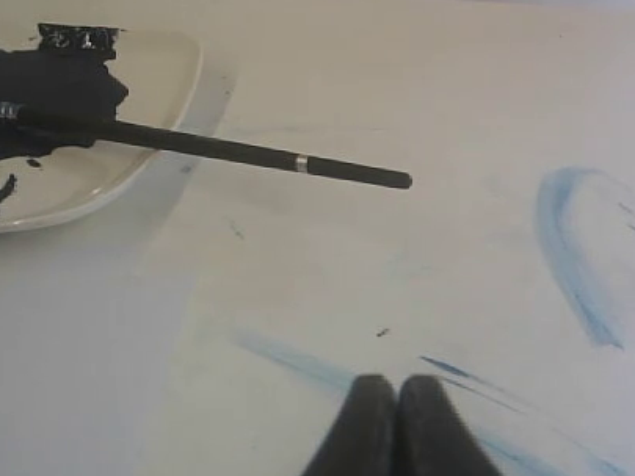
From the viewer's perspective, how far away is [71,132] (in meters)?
0.454

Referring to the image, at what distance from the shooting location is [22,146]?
1.509 ft

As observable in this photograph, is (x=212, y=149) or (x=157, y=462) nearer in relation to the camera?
(x=157, y=462)

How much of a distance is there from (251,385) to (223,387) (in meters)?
0.011

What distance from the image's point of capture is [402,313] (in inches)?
14.30

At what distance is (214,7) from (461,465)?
0.623m

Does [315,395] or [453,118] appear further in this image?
[453,118]

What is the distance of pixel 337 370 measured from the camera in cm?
33.4

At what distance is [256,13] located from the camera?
2.153 feet

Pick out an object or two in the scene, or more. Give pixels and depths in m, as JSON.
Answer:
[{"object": "brush", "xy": [196, 141], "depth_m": 0.416}, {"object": "paper", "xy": [8, 437], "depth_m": 0.305}]

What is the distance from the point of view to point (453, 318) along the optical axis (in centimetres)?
36.1

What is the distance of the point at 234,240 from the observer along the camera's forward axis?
40.5 centimetres

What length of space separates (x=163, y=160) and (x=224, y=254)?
0.098 m

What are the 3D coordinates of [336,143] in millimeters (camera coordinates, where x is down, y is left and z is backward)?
(-60, -12, -488)

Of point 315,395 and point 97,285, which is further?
point 97,285

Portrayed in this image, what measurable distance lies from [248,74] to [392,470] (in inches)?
19.47

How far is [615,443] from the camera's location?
0.304 meters

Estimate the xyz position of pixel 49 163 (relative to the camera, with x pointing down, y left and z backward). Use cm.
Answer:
(-4.2, 14.9, -44.7)
